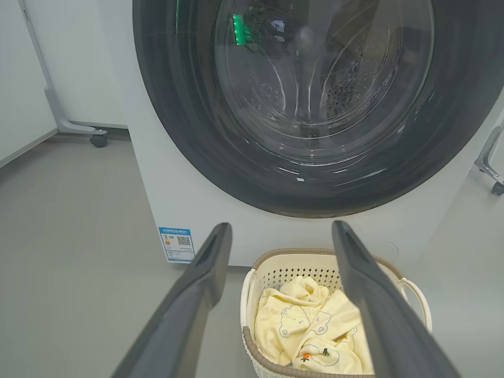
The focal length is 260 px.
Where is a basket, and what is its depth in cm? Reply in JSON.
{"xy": [276, 260], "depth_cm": 48.7}
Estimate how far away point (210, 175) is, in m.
0.406
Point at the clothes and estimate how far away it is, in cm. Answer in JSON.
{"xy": [302, 320], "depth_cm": 45.2}
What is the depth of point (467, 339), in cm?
50.8
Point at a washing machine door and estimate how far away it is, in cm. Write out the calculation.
Pixel: (177, 105)
Edges: (155, 109), (490, 109)
Size in the image = 490 − 155 = 335 px
Real size ≈ 44.3 cm
Depth = focal length × real size / size in the image = 260 × 44.3 / 335 = 34.4 cm
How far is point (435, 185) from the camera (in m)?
0.459
